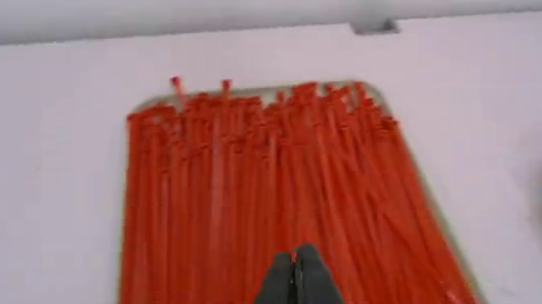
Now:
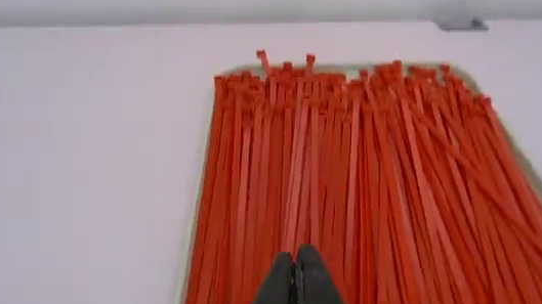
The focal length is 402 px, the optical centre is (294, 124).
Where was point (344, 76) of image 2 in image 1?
[261, 101]
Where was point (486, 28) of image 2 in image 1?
[398, 31]
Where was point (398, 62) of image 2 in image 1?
[313, 84]
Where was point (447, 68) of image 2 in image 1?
[359, 86]
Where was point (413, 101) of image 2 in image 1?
[327, 129]
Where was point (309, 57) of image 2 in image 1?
[225, 84]
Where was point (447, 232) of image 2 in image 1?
[356, 270]
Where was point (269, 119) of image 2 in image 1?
[187, 162]
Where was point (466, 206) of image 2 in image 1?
[374, 240]
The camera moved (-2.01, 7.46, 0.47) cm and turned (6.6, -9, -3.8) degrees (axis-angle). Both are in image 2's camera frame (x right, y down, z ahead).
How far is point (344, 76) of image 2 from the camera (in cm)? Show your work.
Match in image 1: (261, 101)
Lens distortion: small
Without the rotation = (261, 101) rotated by (-6.6, 9, 3.8) degrees = (324, 147)
Parallax in y = 147 - 76 = 71 px
Pixels from centre = 147 - 124 = 23 px
Depth = (focal length * move down - pixels from centre * move ahead) / parallax = (402 * 7.46 - 23 * 0.47) / 71 = (2998.92 - 10.81) / 71 = 2988.11 / 71 = 42.1 cm
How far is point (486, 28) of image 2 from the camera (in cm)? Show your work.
Match in image 1: (398, 31)
Lens distortion: small
Without the rotation = (398, 31) rotated by (-6.6, 9, 3.8) degrees = (471, 84)
Parallax in y = 84 - 28 = 56 px
Pixels from centre = 84 - 124 = -40 px
Depth = (focal length * move down - pixels from centre * move ahead) / parallax = (402 * 7.46 - (-40) * 0.47) / 56 = (2998.92 - (-18.8)) / 56 = 3017.72 / 56 = 53.9 cm
